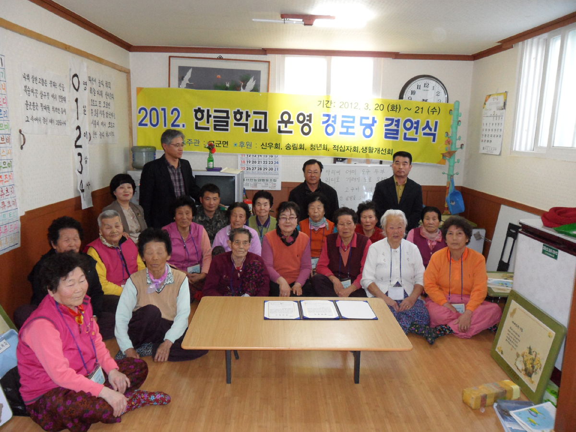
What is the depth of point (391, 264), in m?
3.510
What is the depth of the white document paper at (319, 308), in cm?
271.3
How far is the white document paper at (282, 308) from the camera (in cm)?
270.5
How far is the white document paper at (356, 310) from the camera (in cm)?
272.5
